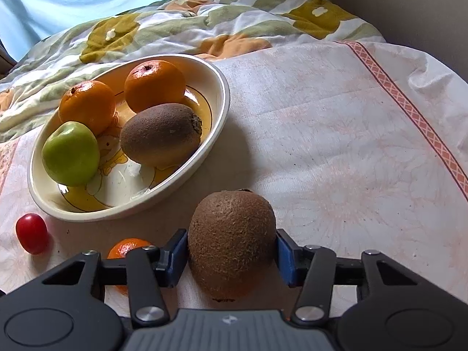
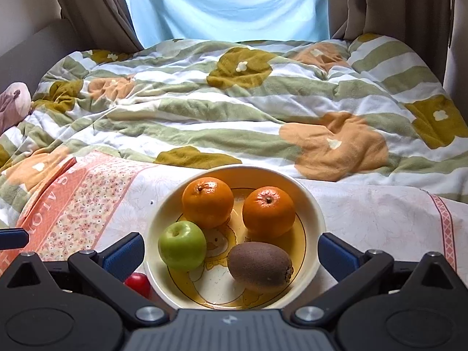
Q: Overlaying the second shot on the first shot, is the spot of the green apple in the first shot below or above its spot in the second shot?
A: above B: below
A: A
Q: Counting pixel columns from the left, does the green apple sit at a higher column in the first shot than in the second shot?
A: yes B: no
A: B
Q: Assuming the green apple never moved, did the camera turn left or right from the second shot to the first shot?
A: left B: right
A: B
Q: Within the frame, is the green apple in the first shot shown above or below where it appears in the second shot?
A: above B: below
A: A
